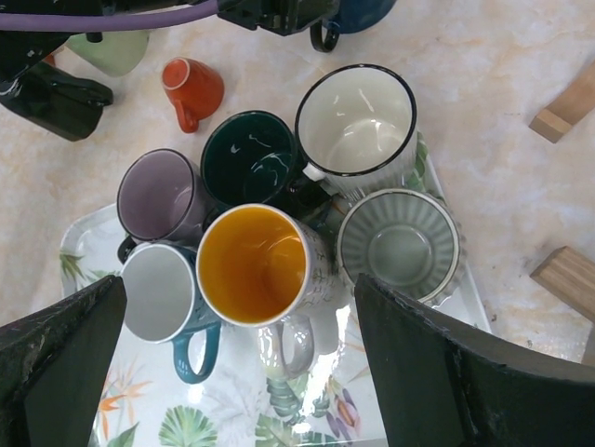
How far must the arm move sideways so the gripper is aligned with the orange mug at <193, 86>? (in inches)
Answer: The left/right gap between the gripper fingers and the orange mug at <193, 86> measures 2.2 inches to the left.
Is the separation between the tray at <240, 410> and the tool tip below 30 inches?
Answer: Yes.
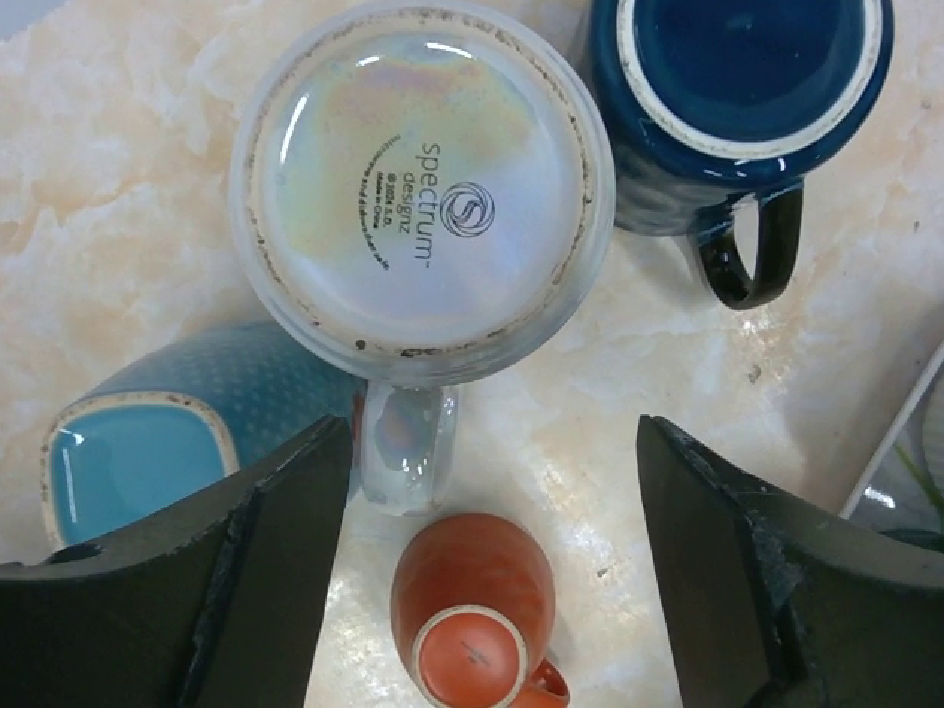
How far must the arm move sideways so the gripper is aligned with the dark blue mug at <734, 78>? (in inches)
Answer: The left/right gap between the gripper fingers and the dark blue mug at <734, 78> measures 2.5 inches to the right.
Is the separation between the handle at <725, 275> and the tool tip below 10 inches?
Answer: Yes.
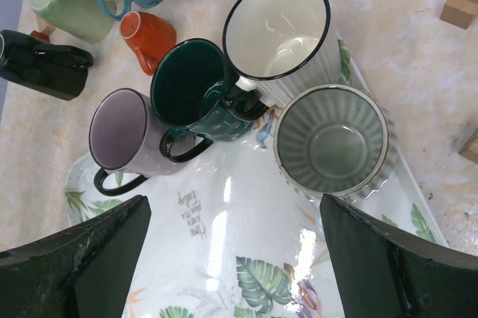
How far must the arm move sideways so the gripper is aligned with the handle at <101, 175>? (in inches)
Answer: The left/right gap between the gripper fingers and the handle at <101, 175> measures 6.0 inches to the left.
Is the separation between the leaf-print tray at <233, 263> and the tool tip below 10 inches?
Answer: Yes.
